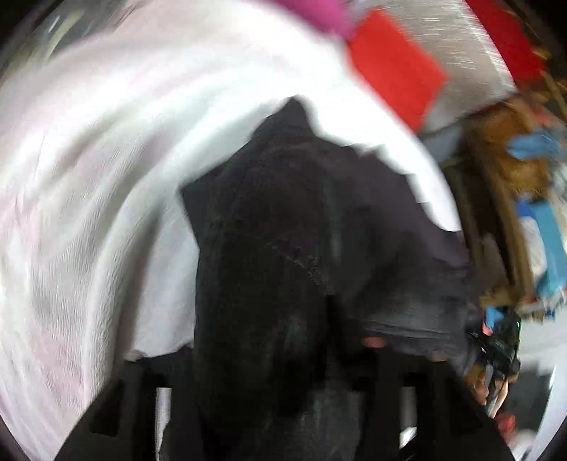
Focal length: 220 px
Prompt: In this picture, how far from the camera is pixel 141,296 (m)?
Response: around 0.112 m

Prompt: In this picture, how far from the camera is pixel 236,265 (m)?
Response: around 0.084 m

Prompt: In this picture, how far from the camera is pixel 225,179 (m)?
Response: around 0.106 m

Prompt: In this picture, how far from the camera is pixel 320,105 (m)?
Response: around 0.308 m

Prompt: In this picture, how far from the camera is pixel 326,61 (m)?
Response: around 0.333 m

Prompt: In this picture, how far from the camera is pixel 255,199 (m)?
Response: around 0.101 m

